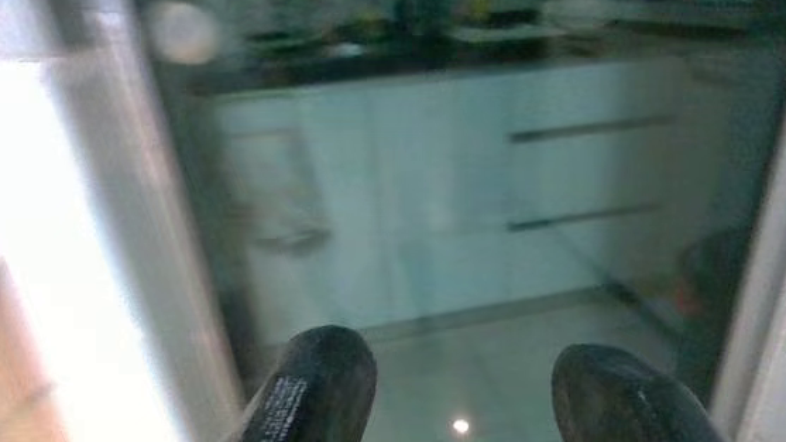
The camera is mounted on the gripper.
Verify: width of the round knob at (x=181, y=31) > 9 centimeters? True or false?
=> False
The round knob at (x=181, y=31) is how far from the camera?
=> Somewhere near 17.5 inches.
